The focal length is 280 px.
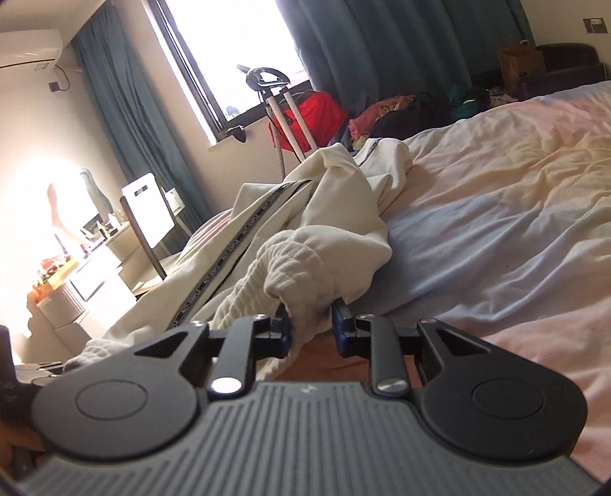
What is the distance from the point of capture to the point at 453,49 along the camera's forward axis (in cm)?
128.2

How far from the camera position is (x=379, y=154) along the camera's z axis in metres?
0.569

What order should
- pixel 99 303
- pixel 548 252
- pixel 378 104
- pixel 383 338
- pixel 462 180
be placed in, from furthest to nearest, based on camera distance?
pixel 378 104 → pixel 99 303 → pixel 462 180 → pixel 548 252 → pixel 383 338

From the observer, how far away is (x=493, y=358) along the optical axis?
0.193 feet

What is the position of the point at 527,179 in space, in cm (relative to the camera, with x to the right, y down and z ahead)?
(35.1, -9.3, 35.8)

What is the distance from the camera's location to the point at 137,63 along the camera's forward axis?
1.527 m

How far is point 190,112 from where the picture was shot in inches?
68.73

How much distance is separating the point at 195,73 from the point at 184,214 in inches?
41.65

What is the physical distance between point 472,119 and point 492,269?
0.546m

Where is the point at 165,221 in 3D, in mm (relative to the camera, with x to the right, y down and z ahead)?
(-855, -92, 1515)

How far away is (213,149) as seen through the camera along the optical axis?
185.9 cm

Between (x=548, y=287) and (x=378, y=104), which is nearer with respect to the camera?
(x=548, y=287)

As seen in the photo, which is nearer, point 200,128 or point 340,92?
point 340,92

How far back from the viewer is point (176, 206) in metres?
1.813

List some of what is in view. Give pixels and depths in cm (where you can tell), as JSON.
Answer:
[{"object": "ribbed waistband", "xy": [298, 275]}, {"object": "bed", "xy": [496, 237], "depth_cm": 27.8}]

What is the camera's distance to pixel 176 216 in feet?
6.320

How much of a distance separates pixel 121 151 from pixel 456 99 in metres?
2.257

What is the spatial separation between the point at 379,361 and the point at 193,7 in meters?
2.375
